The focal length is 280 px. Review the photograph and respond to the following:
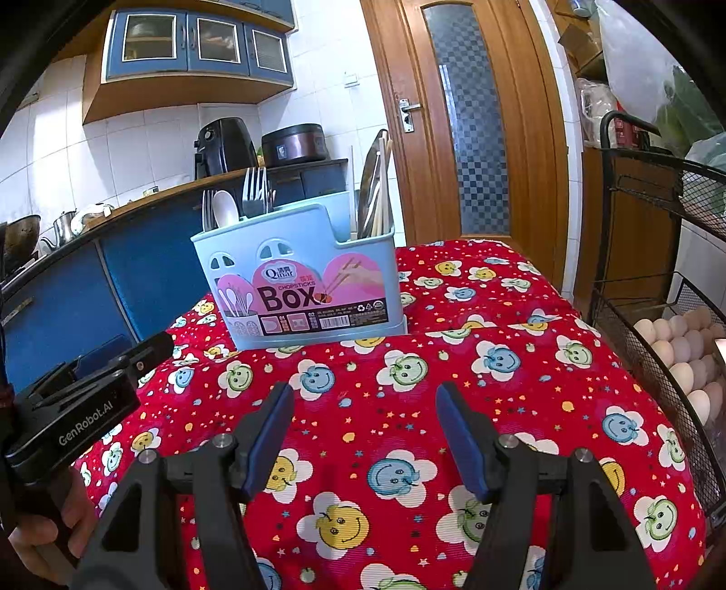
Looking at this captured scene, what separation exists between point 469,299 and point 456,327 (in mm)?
67

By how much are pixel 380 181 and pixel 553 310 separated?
225 mm

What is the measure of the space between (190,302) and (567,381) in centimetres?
79.7

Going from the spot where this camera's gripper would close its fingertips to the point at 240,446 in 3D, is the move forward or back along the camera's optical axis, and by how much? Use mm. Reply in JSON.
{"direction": "back", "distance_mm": 58}

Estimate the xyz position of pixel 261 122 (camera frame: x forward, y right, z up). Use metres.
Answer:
(1.335, -0.633, 1.191)

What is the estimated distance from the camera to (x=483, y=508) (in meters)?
0.11

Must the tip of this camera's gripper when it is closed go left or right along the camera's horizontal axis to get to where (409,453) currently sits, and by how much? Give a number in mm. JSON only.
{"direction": "right", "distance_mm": 26}

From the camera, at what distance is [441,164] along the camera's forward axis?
3.776ft

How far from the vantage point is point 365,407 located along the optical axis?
7.52 inches

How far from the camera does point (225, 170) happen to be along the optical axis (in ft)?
2.83

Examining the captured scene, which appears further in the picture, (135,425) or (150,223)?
(150,223)

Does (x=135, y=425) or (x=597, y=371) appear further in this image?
(x=135, y=425)

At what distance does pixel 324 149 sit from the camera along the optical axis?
1.18m

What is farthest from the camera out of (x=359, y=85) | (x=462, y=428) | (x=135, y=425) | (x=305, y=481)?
(x=359, y=85)

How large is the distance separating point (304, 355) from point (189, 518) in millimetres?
167

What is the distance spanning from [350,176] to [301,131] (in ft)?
1.28

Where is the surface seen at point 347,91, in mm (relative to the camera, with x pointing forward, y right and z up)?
(1102, -87, 1160)

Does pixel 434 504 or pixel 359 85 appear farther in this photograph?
pixel 359 85

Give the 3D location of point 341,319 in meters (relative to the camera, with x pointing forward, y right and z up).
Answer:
(0.247, -0.020, -0.003)

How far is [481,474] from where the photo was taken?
6.3 cm

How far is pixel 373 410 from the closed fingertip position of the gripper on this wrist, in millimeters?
65

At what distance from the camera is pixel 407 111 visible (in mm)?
1053

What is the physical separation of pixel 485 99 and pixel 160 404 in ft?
4.89

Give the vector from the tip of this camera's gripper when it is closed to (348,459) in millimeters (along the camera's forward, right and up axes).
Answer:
(27, -11, -52)

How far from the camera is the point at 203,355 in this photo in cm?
30.0

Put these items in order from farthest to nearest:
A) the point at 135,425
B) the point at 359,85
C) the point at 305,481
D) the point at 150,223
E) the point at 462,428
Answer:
1. the point at 359,85
2. the point at 150,223
3. the point at 135,425
4. the point at 305,481
5. the point at 462,428

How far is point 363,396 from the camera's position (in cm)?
20.0
